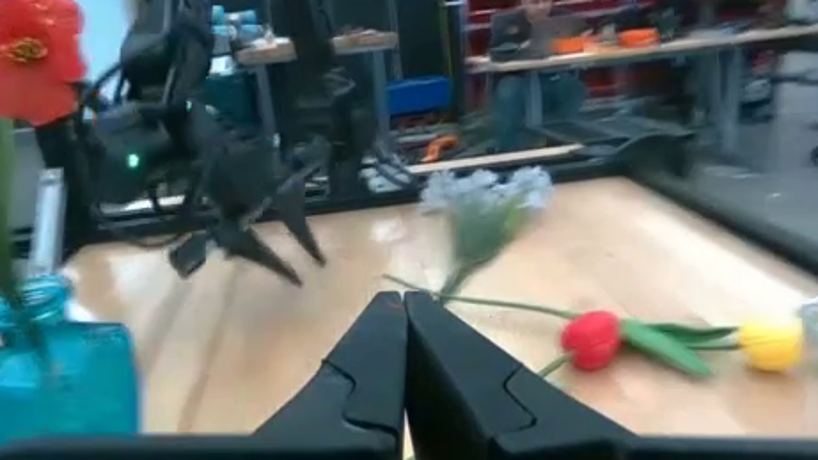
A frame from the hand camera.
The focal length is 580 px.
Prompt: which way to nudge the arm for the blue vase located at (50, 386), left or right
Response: Pretty sure it's left.

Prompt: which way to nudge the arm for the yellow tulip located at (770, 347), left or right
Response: Pretty sure it's right.

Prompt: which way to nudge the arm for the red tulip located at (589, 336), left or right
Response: Pretty sure it's right.

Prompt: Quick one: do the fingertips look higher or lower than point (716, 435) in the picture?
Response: In the picture, the fingertips appear higher than point (716, 435).

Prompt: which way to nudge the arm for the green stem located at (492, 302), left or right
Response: Pretty sure it's right.

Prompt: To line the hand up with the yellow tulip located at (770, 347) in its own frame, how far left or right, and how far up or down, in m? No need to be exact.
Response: You'd move 0.25 m to the right and 0.14 m down.

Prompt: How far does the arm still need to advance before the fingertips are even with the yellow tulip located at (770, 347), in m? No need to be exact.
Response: Close to 0.20 m.

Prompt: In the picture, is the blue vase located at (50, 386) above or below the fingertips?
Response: In the picture, the blue vase located at (50, 386) is below the fingertips.

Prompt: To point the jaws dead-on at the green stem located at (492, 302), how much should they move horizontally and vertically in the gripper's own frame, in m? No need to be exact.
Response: To center the green stem located at (492, 302) on the tool axis, the gripper moves 0.11 m to the right and 0.18 m down.

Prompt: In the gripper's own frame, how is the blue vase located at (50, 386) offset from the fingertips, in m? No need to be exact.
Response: The fingertips will meet the blue vase located at (50, 386) after a gripper-frame move of 0.16 m to the left, 0.12 m down and 0.13 m forward.

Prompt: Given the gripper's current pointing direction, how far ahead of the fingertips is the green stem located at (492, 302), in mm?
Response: Estimated 334 mm.

